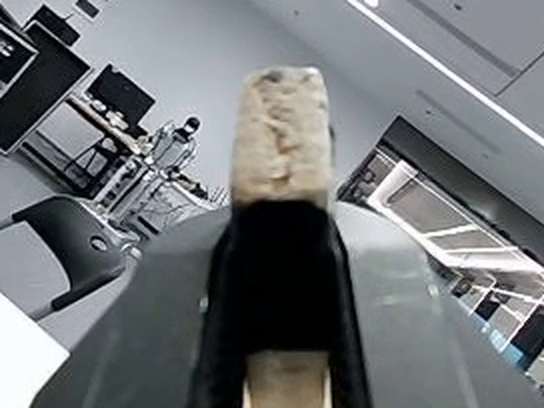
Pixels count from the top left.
distance from camera to the spot at pixel (15, 357)? Tell me briefly.
The depth is 65 cm.

Which of these two is further from the camera: the short leg seen at (281, 143), the spot at pixel (7, 407)? Tell me briefly.
The farther one is the spot at pixel (7, 407).

Compute the depth of the spot at pixel (249, 135) in camera coordinates. Tell me briefly.
Somewhere near 8 cm.

Please verify whether the lens is less than 20 cm from the spot at pixel (257, 145).
yes

